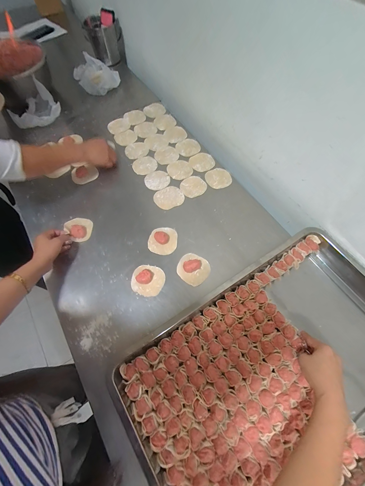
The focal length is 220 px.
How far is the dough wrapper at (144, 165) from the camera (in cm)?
70.4
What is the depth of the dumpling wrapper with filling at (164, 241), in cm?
58.2
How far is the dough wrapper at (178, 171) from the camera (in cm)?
69.3
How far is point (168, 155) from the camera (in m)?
0.72
